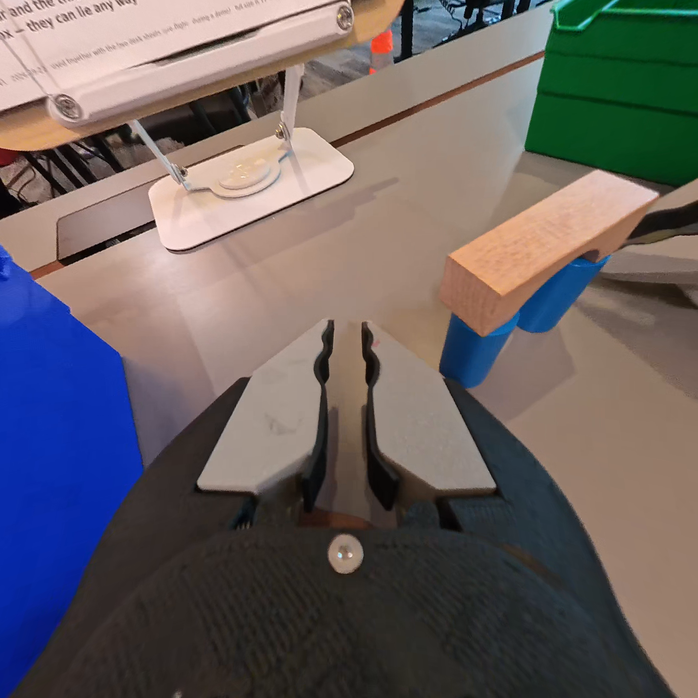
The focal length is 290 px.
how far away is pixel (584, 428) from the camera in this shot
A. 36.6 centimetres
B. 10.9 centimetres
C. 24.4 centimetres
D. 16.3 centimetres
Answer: D. 16.3 centimetres
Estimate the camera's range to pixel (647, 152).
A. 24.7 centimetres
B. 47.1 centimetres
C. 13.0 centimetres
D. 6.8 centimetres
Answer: A. 24.7 centimetres
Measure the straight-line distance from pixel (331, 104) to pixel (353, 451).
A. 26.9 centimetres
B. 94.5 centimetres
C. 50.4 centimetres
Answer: C. 50.4 centimetres
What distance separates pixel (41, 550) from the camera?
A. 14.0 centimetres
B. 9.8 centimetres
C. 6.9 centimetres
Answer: B. 9.8 centimetres
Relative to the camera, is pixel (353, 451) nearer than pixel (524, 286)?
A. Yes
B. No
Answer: B. No
